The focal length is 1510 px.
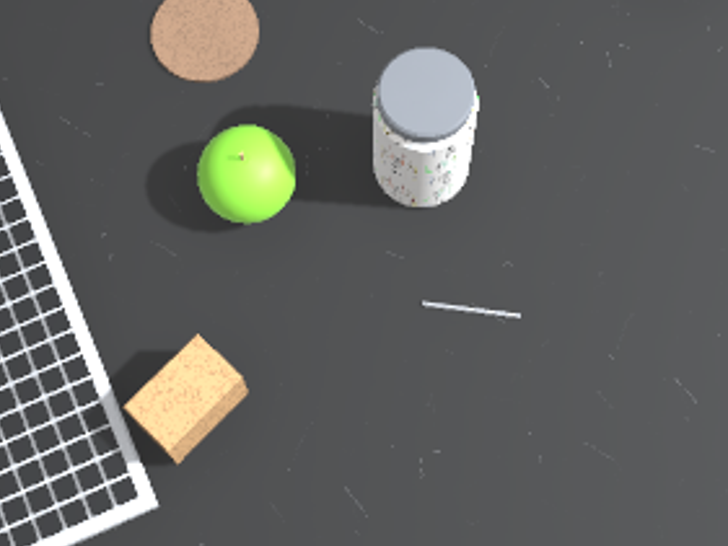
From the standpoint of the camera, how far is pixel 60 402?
107.4 cm

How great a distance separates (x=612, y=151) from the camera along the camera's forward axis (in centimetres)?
114.1

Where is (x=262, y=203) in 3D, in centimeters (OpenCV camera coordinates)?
(-7.3, -5.0, 107.9)

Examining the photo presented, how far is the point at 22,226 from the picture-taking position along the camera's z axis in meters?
1.111

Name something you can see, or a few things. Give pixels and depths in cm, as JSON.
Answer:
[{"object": "box", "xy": [187, 399], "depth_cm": 103.6}, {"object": "jar", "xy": [423, 125], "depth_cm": 99.4}]

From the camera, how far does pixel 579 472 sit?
107.5cm

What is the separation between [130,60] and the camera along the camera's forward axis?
116.7 centimetres

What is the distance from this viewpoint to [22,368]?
1081mm

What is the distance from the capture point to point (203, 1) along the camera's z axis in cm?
117.6

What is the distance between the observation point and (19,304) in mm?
1095
